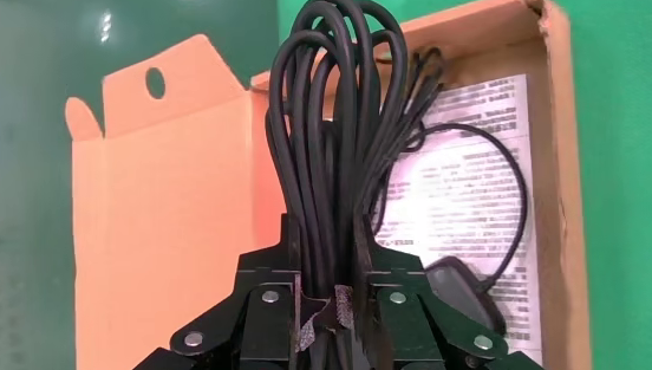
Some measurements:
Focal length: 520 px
Depth of the white sheet near <458, 168> from the viewer? Tell me briefly. The white sheet near <458, 168> lies at roughly 28.4 cm from the camera.
Point <530, 131> is how far from the camera? Tell me briefly. In this image, the depth of point <530, 131> is roughly 26.2 cm.
